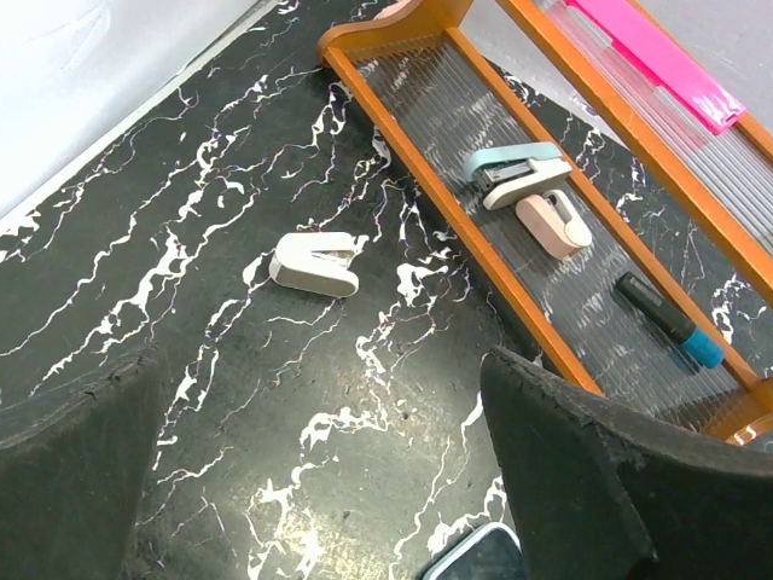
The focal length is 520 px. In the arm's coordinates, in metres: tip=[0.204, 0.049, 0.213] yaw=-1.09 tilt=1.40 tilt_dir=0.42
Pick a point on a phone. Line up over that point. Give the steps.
Phone: at (484, 558)
Going straight down, the gripper lands at: (226, 478)
Offset right in the image: about 0.169 m
Offset up in the image: about -0.043 m
Image right, in the arm's axes = (cos(yaw), sin(yaw)) = (cos(-1.09), sin(-1.09)) = (0.462, -0.887)
Image up, in the arm's axes = (-sin(yaw), cos(yaw)) = (0.887, 0.462)
Move = offset right * image right + offset up * image up = 0.169 * (0.462, -0.887) + (-0.043) * (0.887, 0.462) = (0.040, -0.170) m
Goal = tip + move = (0.204, 0.049) + (0.040, -0.170) = (0.244, -0.121) m
Length of the move = sqrt(0.040^2 + (-0.170)^2) = 0.175 m
Already lined up (within 0.02 m)? 0.175 >= 0.02, so no
